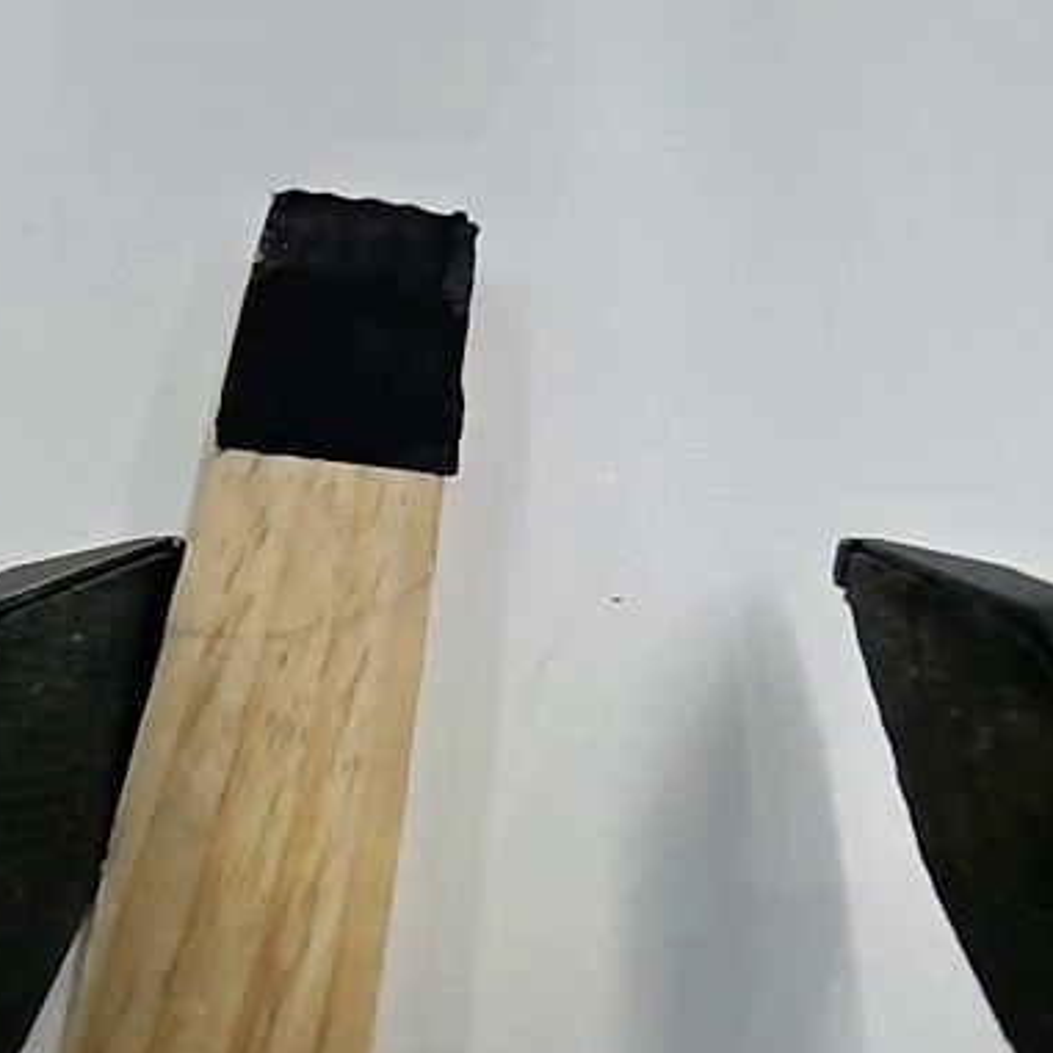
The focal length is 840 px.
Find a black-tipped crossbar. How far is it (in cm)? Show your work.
Location: (297, 708)
Opposite edges: (164, 649), (415, 703)
Apparent size = √((415 - 164)² + (703 - 649)²) = 257 px
Actual size ≈ 2.6 cm
Distance from the camera = focal length × actual size / apparent size = 840 × 2.6 / 257 = 8.5 cm
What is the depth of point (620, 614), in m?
0.112
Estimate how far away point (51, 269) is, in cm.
12.1
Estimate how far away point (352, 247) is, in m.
0.107
